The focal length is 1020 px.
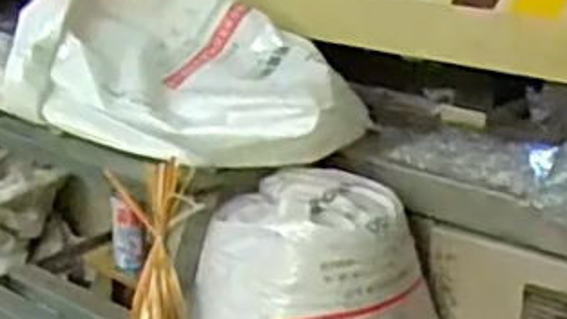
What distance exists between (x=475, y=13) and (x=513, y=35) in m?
0.063

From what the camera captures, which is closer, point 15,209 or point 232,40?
point 232,40

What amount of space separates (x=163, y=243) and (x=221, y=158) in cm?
15.4

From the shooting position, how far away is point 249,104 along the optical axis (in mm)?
1419

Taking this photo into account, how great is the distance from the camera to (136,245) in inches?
66.84

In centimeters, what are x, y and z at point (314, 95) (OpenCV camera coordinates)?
(4.0, -8.4, 134.2)

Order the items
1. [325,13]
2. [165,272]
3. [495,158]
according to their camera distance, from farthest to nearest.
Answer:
[325,13]
[495,158]
[165,272]

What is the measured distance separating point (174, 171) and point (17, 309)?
0.537m

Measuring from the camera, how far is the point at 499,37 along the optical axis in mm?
1507

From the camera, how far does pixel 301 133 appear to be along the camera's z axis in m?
1.316

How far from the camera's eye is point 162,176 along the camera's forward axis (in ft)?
4.471

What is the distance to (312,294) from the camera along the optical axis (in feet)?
4.335

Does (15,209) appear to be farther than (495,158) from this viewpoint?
Yes

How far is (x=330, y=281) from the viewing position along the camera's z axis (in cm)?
130.6

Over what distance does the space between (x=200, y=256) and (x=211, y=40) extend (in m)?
0.396

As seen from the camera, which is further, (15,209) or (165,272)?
(15,209)

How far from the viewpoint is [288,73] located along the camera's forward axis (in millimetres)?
1573

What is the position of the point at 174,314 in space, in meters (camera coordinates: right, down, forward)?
(-0.143, 0.204, 1.340)

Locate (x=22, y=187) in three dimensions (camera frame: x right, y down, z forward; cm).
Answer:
(-46.2, 4.9, 179.6)

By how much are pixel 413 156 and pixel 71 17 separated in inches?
21.64

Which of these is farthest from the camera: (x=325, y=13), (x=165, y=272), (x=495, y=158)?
(x=325, y=13)

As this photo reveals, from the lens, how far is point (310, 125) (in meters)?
1.316

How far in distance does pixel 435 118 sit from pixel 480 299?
1.121ft
